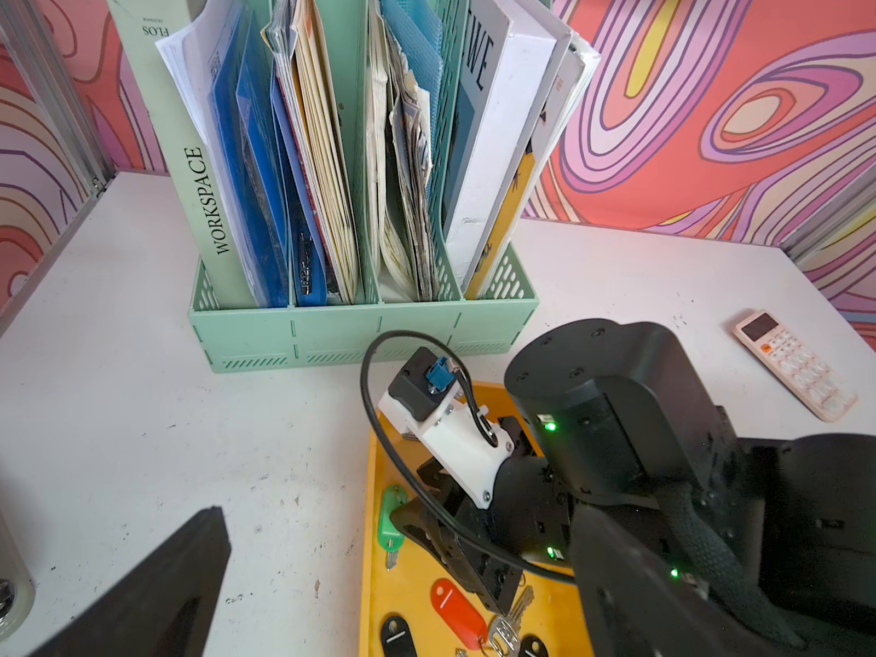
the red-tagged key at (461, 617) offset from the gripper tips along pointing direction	93 millimetres.
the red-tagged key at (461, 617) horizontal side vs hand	Right.
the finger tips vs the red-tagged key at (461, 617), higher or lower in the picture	Higher.
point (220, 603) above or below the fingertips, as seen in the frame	Below.
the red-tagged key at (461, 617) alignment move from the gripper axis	Right 50 millimetres; down 227 millimetres.
